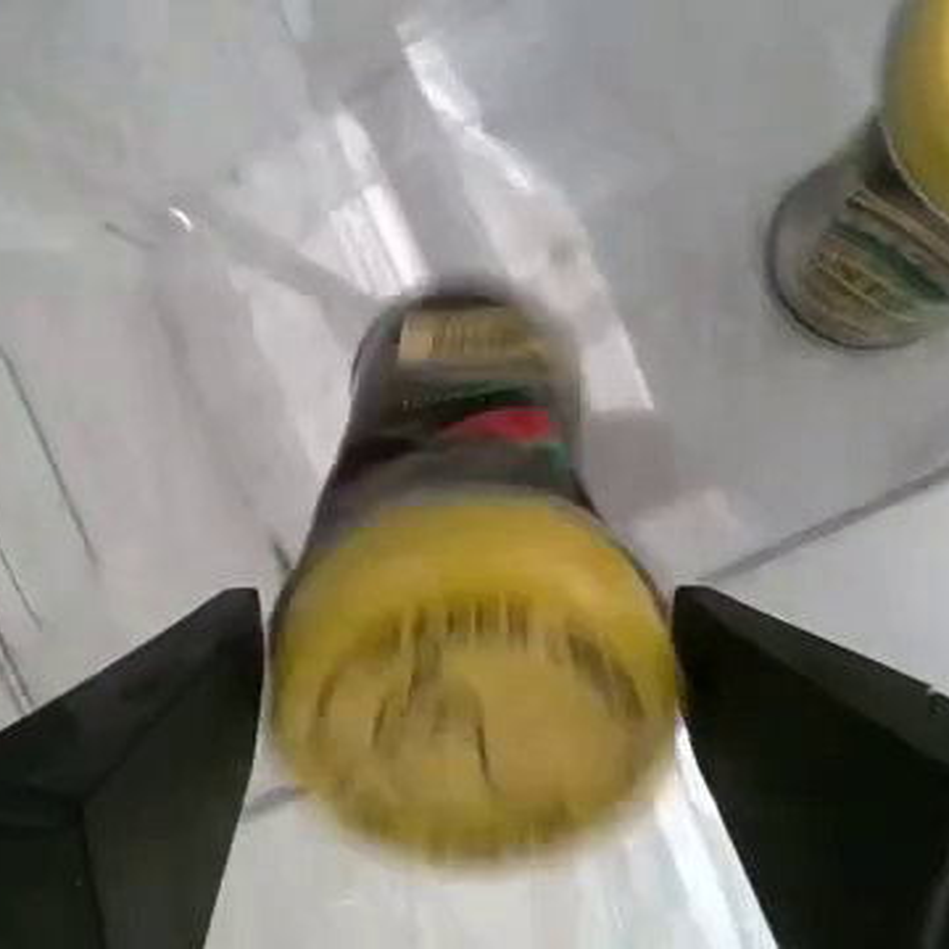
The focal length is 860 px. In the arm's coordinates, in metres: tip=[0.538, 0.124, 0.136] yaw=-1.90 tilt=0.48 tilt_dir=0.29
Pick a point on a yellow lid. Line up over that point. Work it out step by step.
Yellow lid: pixel (475, 673)
Where the gripper would land: (474, 621)
Offset right in the picture ≈ 0.004 m
Offset up in the picture ≈ -0.002 m
Picture right, in the arm's axes = (cos(yaw), sin(yaw)) = (cos(-1.90), sin(-1.90)) = (-0.323, -0.946)
Picture up, in the arm's axes = (-sin(yaw), cos(yaw)) = (0.946, -0.323)
Move = offset right × picture right + offset up × picture up = 0.004 × (-0.323, -0.946) + (-0.002) × (0.946, -0.323) = (-0.003, -0.003) m
Goal = tip + move = (0.538, 0.124) + (-0.003, -0.003) = (0.535, 0.121) m
Distance to move = √((-0.003)² + (-0.003)²) = 0.004 m
Lined up before moving (within 0.02 m)? 0.004 < 0.02, so yes
